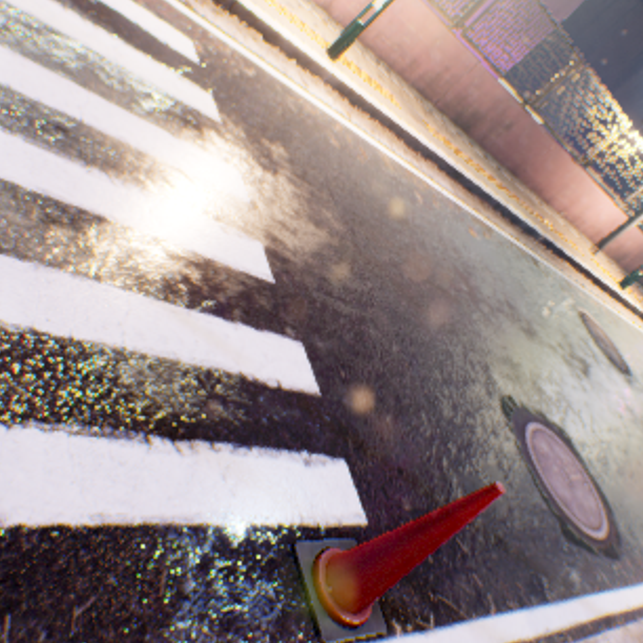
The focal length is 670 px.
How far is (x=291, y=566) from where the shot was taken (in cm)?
270

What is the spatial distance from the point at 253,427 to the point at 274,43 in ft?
16.3

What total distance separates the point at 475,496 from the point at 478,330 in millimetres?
3852

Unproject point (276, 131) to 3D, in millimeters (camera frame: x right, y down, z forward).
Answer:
(-349, -1579, 5522)

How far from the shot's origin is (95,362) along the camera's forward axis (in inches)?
103

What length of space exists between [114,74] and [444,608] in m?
3.51

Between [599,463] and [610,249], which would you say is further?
[610,249]

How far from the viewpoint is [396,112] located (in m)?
8.45

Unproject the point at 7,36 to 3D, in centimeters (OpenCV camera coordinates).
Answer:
(-159, -147, 354)

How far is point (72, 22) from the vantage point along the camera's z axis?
13.6 feet

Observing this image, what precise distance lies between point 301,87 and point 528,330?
363cm

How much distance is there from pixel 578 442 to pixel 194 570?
487cm

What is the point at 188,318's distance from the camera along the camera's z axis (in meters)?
3.19

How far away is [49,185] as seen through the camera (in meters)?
3.06

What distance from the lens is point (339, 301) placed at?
443 cm

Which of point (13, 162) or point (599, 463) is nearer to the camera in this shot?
point (13, 162)

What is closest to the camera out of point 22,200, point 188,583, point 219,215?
point 188,583

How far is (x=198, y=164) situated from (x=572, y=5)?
421 inches

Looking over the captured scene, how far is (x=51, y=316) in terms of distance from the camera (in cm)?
261

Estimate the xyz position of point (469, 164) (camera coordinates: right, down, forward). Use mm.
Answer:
(2309, -2427, 10063)

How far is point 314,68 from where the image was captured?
714 cm

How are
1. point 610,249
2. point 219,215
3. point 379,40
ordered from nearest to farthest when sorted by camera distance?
point 219,215 → point 379,40 → point 610,249
